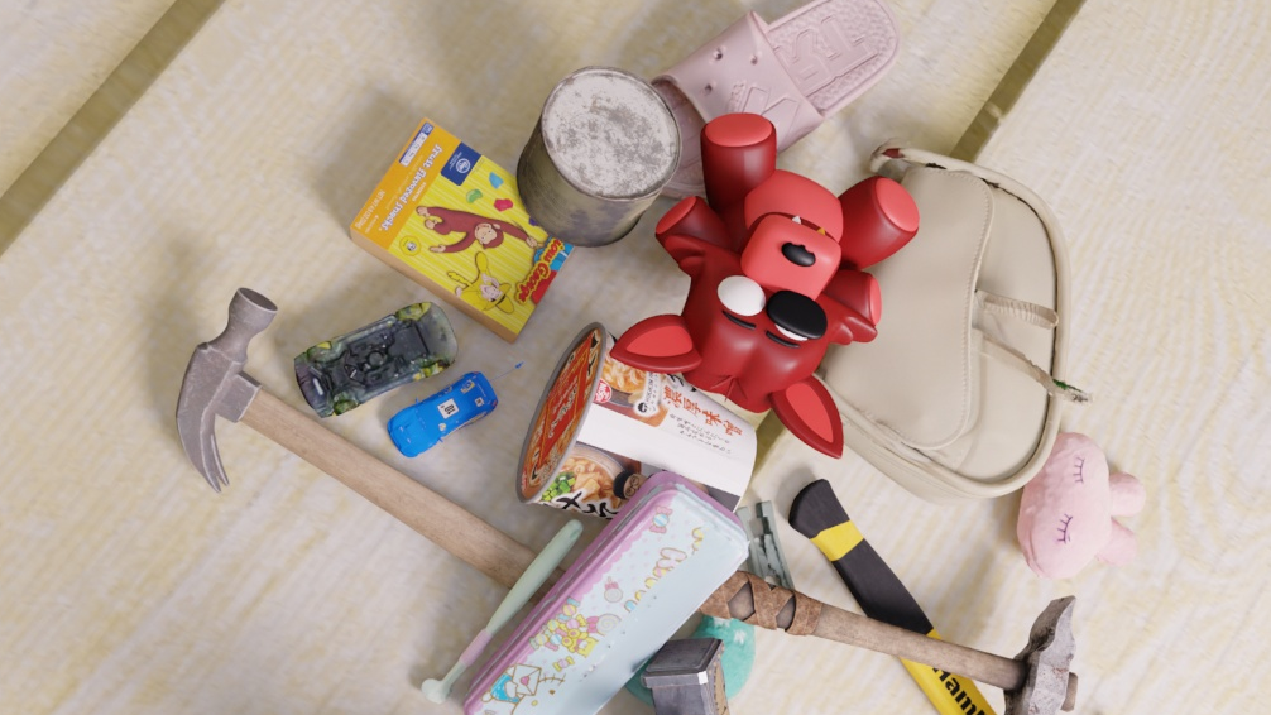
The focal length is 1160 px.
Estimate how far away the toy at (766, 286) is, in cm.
73.4
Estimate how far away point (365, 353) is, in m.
0.739
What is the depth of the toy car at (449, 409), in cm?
75.0
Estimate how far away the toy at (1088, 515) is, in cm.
84.2
